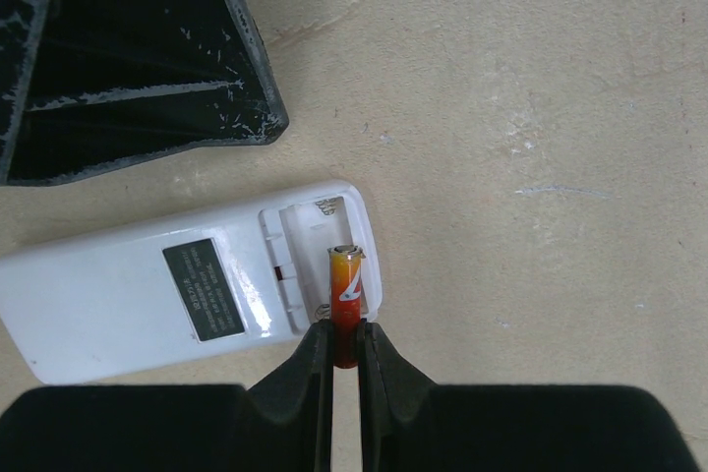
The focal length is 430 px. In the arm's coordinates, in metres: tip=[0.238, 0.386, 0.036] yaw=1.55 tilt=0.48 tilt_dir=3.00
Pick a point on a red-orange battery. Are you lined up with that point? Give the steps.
Red-orange battery: at (346, 255)
Where the gripper would land: (344, 290)
Offset right in the image ≈ -0.001 m
Offset up in the image ≈ 0.025 m
Image right, in the arm's axes = (cos(yaw), sin(yaw)) = (cos(1.55), sin(1.55)) = (0.021, 1.000)
Image up, in the arm's axes = (-sin(yaw), cos(yaw)) = (-1.000, 0.021)
Move = offset right × image right + offset up × image up = -0.001 × (0.021, 1.000) + 0.025 × (-1.000, 0.021) = (-0.025, 0.000) m
Target = tip + move = (0.238, 0.386) + (-0.025, 0.000) = (0.213, 0.386) m
Distance to move = √((-0.025)² + 0.000²) = 0.025 m
Lined up (within 0.02 m)? 0.025 ≥ 0.02, so no
